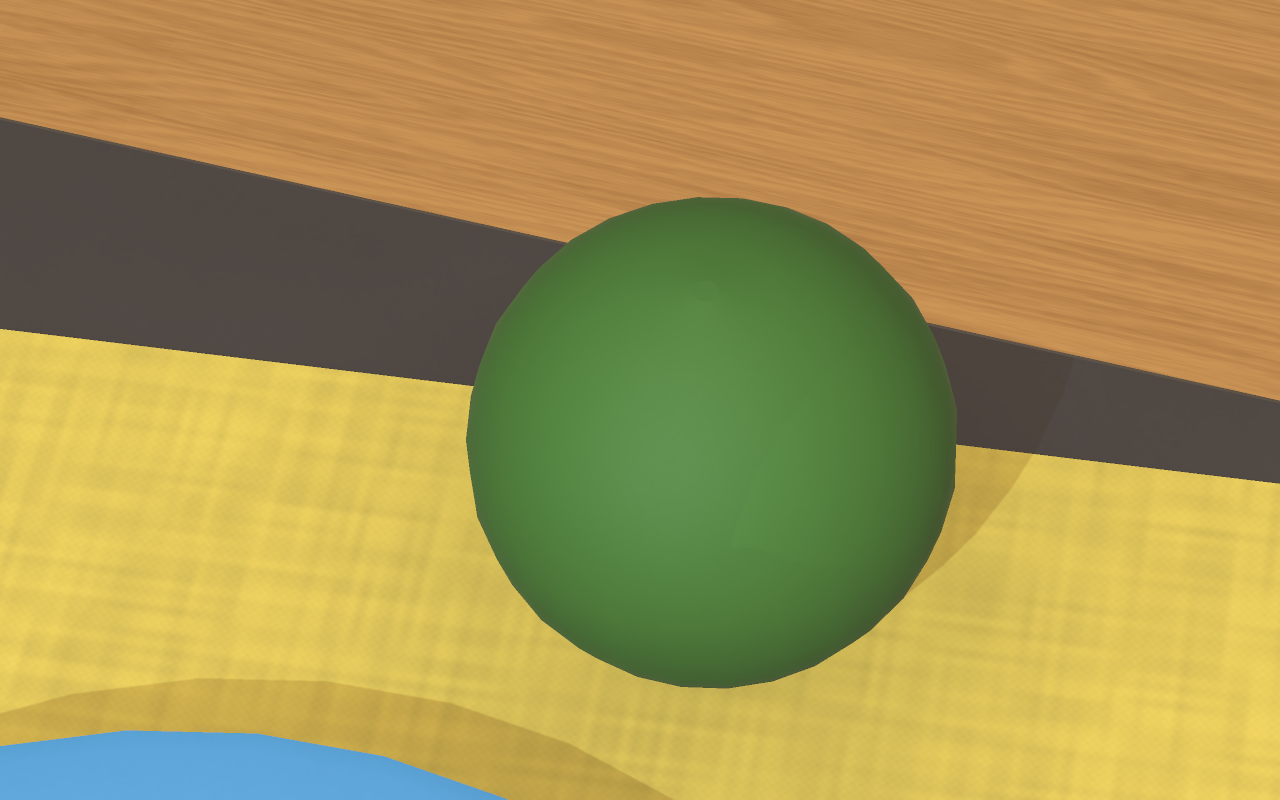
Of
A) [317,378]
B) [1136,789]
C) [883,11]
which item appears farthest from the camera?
[883,11]

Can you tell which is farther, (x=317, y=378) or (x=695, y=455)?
(x=317, y=378)

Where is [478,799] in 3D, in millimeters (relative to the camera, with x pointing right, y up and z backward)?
(-21, -53, -572)

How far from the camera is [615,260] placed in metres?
0.565

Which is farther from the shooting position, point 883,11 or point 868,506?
point 883,11

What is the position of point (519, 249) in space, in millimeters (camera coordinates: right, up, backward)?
(-18, 23, -649)

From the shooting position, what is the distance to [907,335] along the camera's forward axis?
22.37 inches

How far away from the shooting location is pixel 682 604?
1.833 ft

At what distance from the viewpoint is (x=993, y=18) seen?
74.33 inches

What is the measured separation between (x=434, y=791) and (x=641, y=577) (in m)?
0.043

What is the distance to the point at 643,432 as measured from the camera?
552mm

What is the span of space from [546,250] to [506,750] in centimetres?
8.9

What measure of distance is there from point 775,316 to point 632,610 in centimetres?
4.3

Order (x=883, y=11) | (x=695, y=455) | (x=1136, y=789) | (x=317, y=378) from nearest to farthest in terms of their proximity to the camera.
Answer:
1. (x=695, y=455)
2. (x=1136, y=789)
3. (x=317, y=378)
4. (x=883, y=11)

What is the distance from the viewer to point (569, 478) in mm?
557

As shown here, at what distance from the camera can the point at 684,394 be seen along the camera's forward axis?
0.552 metres

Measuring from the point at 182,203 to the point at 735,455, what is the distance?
0.456 feet

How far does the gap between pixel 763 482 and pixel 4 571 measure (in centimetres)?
12.6

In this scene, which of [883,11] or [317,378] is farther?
[883,11]

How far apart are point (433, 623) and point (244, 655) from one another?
0.089 ft

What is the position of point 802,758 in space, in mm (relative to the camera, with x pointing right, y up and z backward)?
(22, -49, -593)

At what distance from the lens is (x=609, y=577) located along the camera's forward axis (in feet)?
1.835

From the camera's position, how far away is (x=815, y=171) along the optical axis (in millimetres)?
1840
